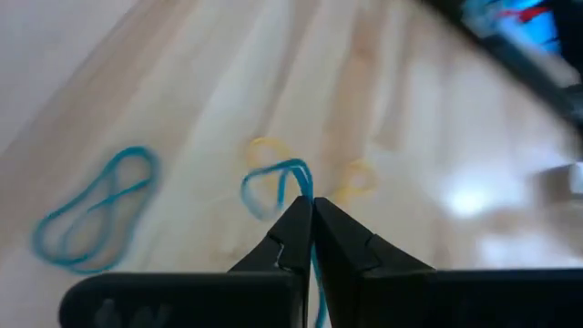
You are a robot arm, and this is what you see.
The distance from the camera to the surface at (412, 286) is 0.044 m.
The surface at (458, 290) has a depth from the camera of 0.035 m.
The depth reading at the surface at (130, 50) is 0.194 m.
